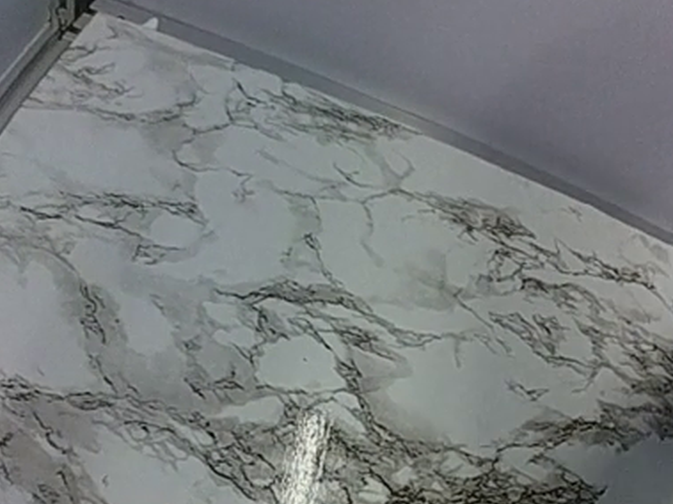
[INFO] closest to lens, the spot at pixel column 359, row 54 or the spot at pixel column 357, row 471: spot at pixel column 357, row 471
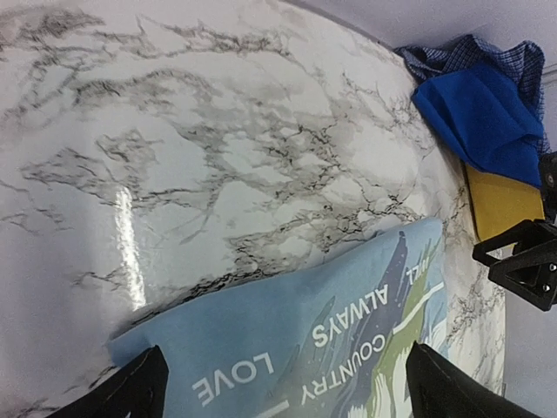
[INFO] closest to lens, the spot at pixel column 526, row 165 or the spot at pixel column 43, row 147: spot at pixel column 43, row 147
